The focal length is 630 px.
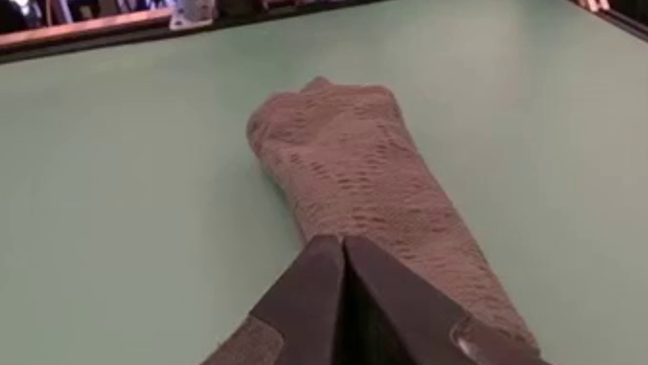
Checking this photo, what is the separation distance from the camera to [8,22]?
2.449m

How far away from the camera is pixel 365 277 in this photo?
0.089 meters

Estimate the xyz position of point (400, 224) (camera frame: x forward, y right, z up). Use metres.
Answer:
(0.329, 0.039, -0.022)

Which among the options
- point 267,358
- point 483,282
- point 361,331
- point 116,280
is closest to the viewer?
point 267,358

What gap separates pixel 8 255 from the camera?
397 mm

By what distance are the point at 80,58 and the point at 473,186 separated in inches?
20.16

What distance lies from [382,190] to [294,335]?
28.4 cm

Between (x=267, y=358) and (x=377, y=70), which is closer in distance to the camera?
(x=267, y=358)

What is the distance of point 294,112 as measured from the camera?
0.436 meters

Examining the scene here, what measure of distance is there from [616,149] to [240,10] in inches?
18.24

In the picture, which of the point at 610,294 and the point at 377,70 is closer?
the point at 610,294

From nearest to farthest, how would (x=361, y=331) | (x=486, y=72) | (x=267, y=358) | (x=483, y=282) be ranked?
1. (x=267, y=358)
2. (x=361, y=331)
3. (x=483, y=282)
4. (x=486, y=72)

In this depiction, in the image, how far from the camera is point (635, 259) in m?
0.343

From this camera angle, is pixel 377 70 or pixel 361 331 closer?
pixel 361 331

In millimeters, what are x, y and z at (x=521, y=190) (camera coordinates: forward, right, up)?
(407, 125, -4)

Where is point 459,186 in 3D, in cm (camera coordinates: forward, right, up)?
(41.8, 8.8, -0.2)

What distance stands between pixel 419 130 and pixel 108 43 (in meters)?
0.448

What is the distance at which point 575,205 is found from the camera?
0.388 m

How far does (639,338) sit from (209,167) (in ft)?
0.989

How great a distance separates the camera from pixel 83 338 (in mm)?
327

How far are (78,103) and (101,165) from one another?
150mm

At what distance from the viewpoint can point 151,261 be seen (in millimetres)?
379

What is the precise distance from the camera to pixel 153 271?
1.219 feet
